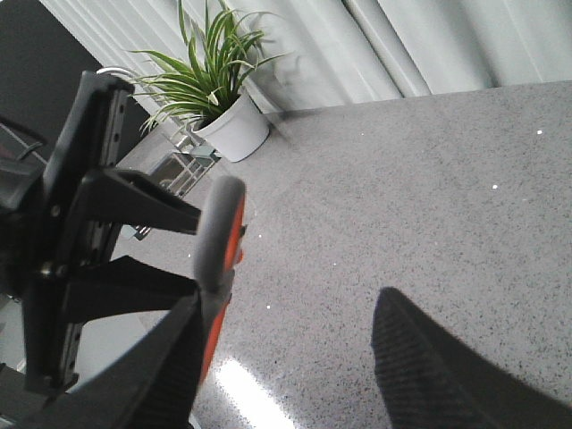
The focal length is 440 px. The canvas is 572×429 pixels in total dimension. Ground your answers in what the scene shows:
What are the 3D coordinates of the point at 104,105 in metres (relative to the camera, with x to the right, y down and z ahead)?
(-0.088, -0.047, 0.208)

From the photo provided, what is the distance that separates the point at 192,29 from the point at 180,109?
0.20 metres

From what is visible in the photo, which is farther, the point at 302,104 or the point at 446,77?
the point at 302,104

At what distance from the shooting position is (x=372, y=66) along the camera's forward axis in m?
0.83

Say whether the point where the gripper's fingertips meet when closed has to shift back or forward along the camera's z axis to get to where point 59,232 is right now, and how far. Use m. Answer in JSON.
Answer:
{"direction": "forward", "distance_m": 0.088}

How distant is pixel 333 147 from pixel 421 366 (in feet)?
2.66

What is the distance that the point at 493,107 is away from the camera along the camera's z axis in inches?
25.28

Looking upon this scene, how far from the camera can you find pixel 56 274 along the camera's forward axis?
0.20 metres

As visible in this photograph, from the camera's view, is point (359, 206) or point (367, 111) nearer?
point (359, 206)

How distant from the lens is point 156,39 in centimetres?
133.6

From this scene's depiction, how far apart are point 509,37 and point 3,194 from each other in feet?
2.18

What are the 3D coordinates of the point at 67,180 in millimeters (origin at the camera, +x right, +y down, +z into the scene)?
(-101, -11, 202)

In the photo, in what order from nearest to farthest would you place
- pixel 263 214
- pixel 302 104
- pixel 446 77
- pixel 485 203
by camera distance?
pixel 485 203, pixel 446 77, pixel 263 214, pixel 302 104

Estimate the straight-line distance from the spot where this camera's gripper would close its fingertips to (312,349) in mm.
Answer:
424

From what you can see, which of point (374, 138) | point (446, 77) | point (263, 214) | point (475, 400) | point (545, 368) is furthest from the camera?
point (263, 214)

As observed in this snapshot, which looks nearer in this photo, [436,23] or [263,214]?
[436,23]

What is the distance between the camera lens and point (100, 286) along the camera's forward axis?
216 millimetres

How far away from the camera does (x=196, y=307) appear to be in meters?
0.10

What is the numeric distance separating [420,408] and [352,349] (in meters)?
0.42

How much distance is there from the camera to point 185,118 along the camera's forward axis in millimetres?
1183

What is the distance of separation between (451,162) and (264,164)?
52.6 centimetres

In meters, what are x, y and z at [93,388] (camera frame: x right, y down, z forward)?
(-0.033, 0.030, 0.074)

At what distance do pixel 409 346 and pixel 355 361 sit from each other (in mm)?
408

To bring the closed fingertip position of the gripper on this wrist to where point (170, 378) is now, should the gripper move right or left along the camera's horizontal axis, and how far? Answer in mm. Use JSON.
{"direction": "left", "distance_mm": 23}

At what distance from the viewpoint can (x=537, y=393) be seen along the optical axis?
6.7 cm

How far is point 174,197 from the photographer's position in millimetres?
242

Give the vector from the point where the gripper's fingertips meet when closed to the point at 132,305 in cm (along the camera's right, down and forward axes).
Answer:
(-8.0, 1.9, 10.5)
